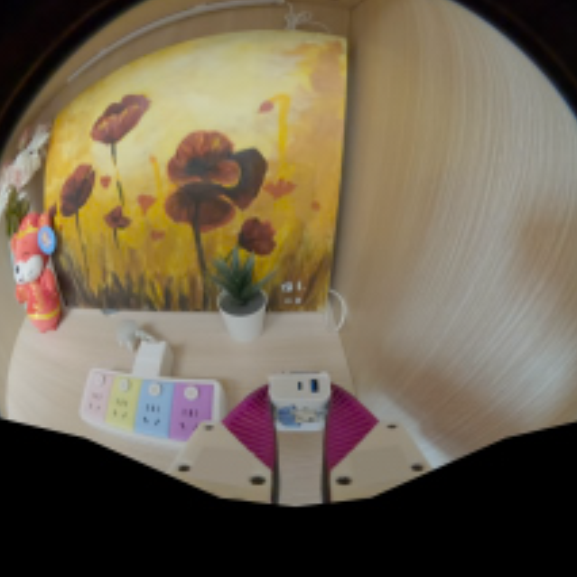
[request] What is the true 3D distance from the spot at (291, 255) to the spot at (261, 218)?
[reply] Roughly 0.061m
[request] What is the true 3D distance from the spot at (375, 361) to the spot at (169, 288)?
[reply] Roughly 0.276m
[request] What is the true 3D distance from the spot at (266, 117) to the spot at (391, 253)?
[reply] Roughly 0.194m
